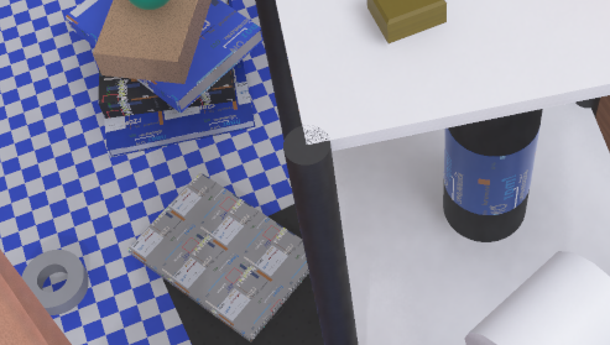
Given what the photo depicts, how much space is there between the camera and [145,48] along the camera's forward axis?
3.649 feet

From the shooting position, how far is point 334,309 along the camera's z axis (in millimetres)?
565

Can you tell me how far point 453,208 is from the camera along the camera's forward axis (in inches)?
28.36

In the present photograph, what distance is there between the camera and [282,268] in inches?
42.08

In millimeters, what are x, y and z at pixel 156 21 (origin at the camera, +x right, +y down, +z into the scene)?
(-163, -166, 1131)

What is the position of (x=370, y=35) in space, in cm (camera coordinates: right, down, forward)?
(3.0, -6.3, 47.1)

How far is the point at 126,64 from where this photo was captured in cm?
112.3

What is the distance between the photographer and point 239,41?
115.9cm

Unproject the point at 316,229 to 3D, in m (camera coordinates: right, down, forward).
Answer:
(0.005, 0.027, 0.487)

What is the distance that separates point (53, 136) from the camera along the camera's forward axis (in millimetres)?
1197

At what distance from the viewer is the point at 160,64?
1110mm

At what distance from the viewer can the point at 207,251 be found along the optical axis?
108.8cm
